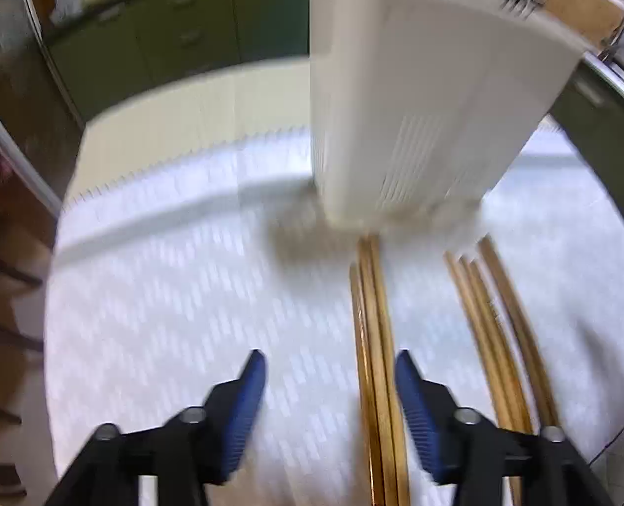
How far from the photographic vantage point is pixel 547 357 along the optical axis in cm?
16.4

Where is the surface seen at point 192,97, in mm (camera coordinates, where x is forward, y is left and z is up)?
(307, 142, 187)

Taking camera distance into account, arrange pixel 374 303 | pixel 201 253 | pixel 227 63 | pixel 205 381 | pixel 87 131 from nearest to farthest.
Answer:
pixel 205 381 → pixel 374 303 → pixel 201 253 → pixel 87 131 → pixel 227 63

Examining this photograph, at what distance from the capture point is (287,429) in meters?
0.150

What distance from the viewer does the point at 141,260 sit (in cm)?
20.3

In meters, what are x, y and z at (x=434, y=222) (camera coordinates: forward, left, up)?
(0.216, -0.091, 0.024)

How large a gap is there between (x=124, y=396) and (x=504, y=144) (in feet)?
0.972

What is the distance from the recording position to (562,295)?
0.187 m

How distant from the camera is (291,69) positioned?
0.331 metres

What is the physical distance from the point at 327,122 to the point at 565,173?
0.316m

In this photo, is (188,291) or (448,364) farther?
(188,291)

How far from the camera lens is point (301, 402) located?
0.517 feet

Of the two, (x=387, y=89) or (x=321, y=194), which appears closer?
(x=387, y=89)

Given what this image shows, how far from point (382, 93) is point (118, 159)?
0.275m

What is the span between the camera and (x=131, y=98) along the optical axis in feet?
4.024

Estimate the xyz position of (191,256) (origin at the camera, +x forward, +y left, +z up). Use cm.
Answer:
(20.4, 8.5, -0.1)

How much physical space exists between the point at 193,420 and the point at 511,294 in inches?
8.43

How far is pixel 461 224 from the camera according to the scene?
0.216 meters

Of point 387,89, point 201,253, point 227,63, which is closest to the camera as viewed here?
point 387,89

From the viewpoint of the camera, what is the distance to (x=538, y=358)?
163 mm

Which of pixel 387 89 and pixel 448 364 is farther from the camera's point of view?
pixel 448 364

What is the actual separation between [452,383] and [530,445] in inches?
4.36

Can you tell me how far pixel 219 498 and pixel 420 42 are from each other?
245 millimetres
